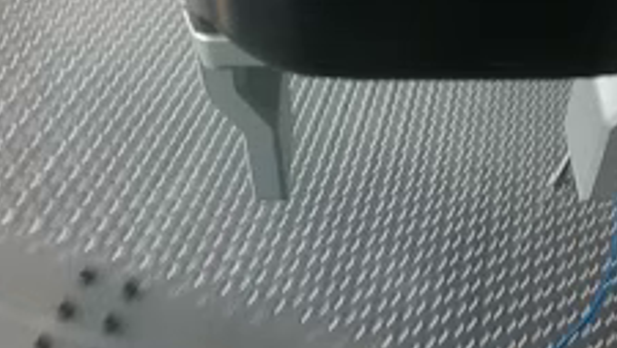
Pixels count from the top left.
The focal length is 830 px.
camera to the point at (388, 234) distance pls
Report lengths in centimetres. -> 66.8 centimetres
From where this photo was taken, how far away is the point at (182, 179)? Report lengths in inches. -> 26.2 inches
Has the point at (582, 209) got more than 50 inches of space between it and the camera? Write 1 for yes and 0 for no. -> 0
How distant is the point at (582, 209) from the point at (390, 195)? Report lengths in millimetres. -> 184 millimetres
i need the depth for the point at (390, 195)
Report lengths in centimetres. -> 70.4 centimetres
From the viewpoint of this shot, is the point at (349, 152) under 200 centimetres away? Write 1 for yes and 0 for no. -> 1
